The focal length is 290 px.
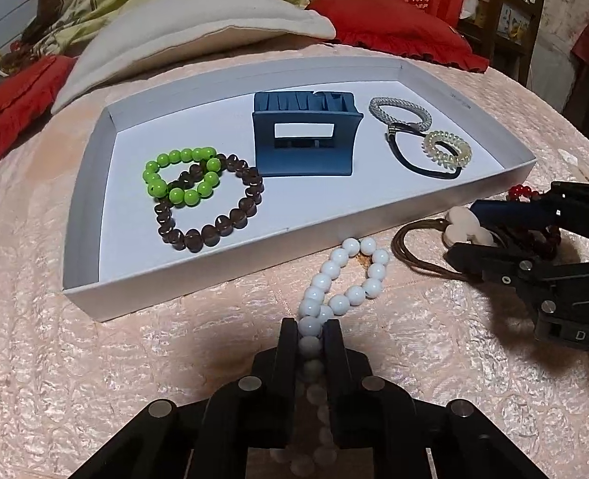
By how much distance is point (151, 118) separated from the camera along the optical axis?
242 millimetres

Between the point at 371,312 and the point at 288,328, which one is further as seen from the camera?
the point at 371,312

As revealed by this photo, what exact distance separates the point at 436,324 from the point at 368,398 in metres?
0.077

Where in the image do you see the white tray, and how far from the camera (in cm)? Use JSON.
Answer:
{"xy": [90, 197], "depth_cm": 15.8}

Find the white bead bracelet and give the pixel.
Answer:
[348, 277]

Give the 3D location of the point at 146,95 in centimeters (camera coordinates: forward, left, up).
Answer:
(22.6, 14.0, 13.8)

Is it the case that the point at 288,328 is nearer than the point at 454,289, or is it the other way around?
the point at 288,328

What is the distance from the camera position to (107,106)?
0.698 feet

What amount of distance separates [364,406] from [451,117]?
0.977 feet

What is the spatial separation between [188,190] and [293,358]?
121 mm

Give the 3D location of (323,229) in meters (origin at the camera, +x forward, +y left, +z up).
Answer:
(0.135, -0.014, 0.005)

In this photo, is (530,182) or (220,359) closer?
(220,359)

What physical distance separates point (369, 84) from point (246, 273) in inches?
10.66

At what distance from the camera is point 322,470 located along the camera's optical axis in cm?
8.7

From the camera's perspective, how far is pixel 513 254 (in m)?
0.116

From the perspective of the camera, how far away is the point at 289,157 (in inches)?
7.05

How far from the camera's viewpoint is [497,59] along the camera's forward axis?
835 mm

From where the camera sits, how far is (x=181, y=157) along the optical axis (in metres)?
0.193

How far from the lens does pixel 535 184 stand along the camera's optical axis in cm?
20.4
